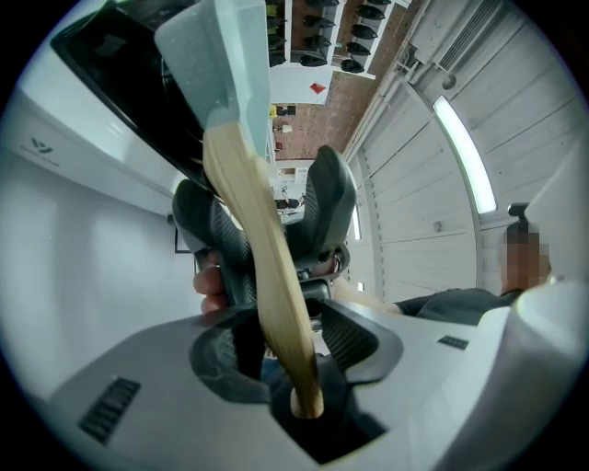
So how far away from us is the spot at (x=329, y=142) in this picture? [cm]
282 cm or so.
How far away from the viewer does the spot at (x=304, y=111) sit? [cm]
201 cm, roughly.
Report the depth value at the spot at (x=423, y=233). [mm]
Estimated at 1500 mm.
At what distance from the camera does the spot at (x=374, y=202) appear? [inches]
About 104 in from the camera.
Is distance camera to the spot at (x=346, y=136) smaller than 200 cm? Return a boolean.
False
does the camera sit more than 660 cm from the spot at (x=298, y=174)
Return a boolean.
False
